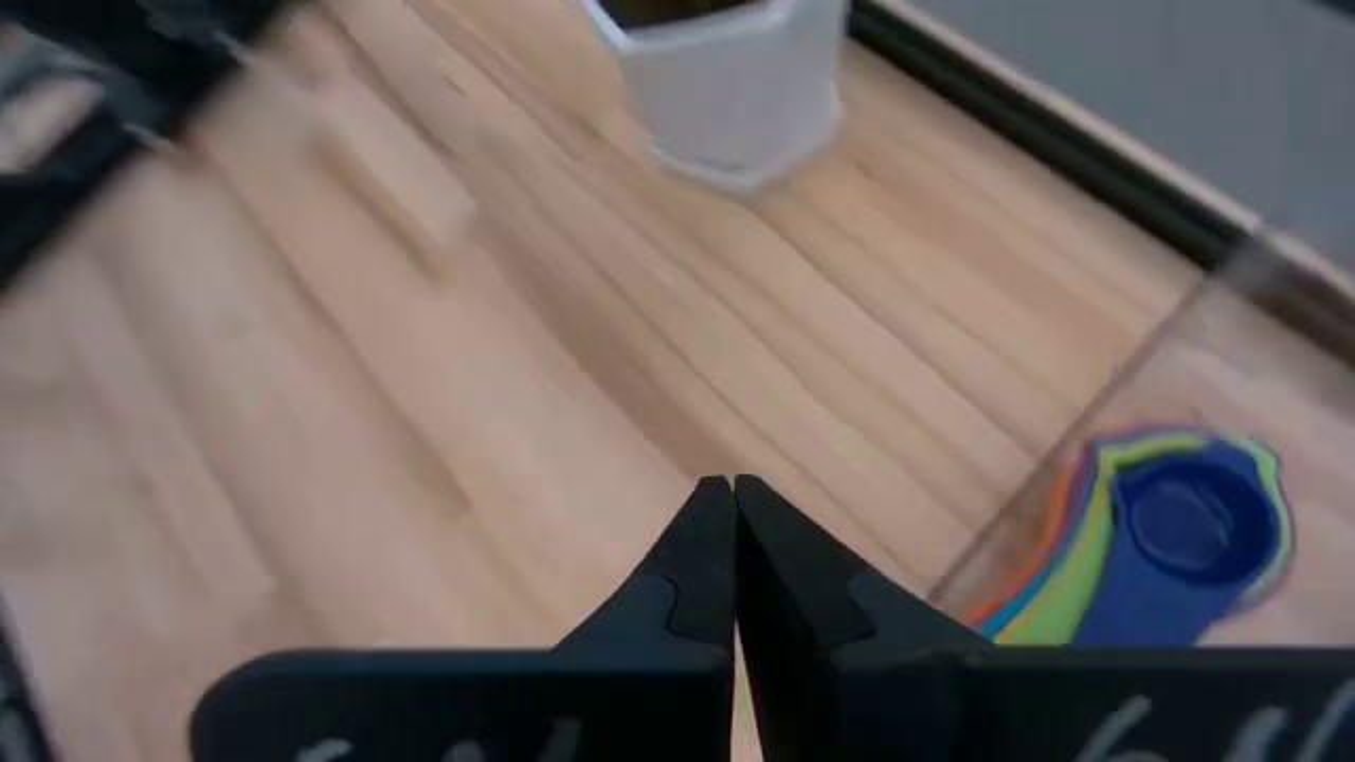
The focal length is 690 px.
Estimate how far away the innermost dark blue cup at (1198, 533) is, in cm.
27.0
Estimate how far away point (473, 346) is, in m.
0.465
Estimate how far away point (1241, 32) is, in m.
0.393
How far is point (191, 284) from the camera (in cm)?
54.7
